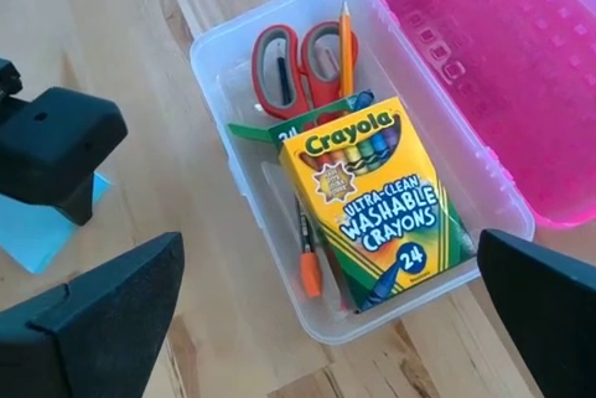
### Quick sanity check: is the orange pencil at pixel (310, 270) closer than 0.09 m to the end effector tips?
no

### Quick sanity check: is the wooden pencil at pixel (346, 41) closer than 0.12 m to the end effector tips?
no

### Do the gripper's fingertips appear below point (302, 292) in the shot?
no

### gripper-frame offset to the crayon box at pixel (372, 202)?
right: 0.028 m / down: 0.028 m / forward: 0.093 m

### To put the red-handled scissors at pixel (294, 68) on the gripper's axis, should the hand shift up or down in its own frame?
up

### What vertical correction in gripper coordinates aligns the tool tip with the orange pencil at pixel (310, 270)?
down: 0.081 m

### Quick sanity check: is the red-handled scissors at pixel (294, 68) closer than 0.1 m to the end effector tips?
no

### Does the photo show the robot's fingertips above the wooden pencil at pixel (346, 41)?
no

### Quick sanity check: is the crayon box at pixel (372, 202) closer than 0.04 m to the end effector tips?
no

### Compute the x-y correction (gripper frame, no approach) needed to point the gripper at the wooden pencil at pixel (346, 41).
right: 0.022 m / up: 0.047 m

